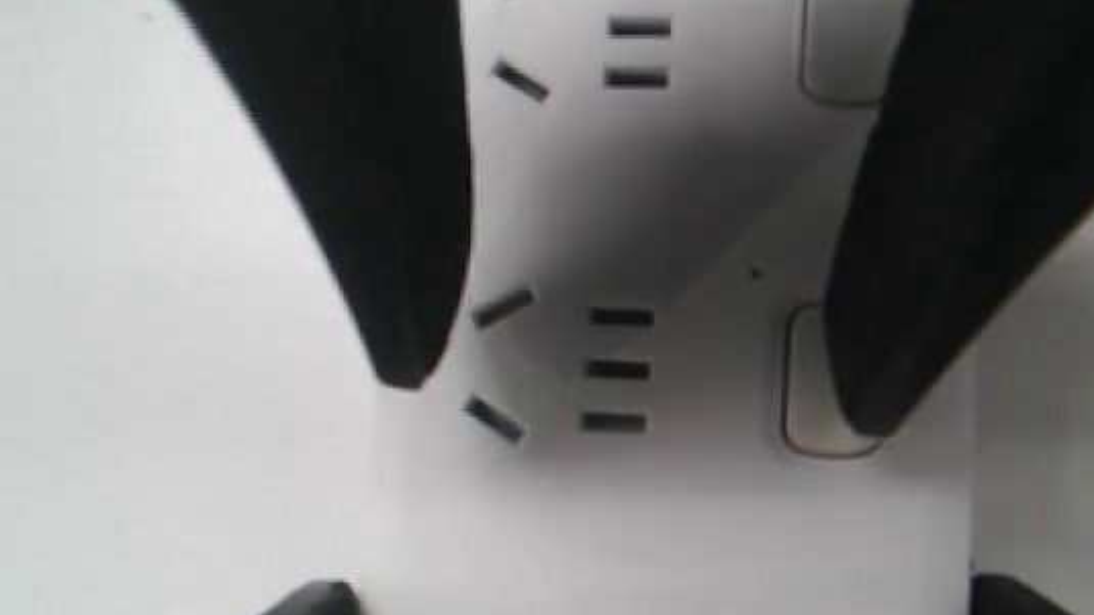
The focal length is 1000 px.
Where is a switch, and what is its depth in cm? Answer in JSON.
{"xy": [814, 430], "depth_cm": 11.2}
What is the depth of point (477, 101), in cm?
12.4
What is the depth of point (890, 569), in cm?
10.9
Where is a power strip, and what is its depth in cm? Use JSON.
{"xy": [669, 597], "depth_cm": 11.1}
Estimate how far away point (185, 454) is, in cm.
14.8
